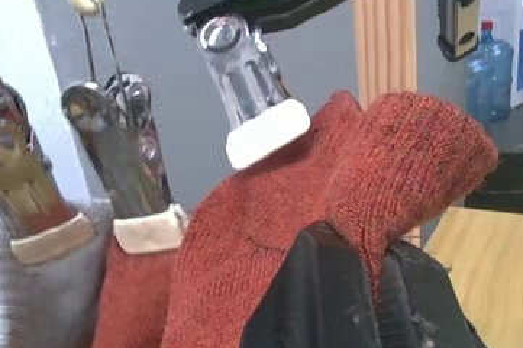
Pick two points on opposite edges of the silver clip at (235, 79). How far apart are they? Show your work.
Actual size ≈ 3.8 cm
Edges: (204, 24), (276, 150)
Size in pixels = √((276 − 204)² + (150 − 24)²) = 145 px
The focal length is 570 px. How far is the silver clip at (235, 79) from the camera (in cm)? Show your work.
Distance from the camera = focal length × actual size ÷ size in pixels = 570 × 3.8 ÷ 145 = 14.9 cm
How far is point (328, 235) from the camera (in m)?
0.084
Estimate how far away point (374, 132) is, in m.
0.097
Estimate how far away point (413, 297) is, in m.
0.075
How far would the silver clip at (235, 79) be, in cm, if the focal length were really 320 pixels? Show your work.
Distance from the camera = focal length × actual size ÷ size in pixels = 320 × 3.8 ÷ 145 = 8.4 cm
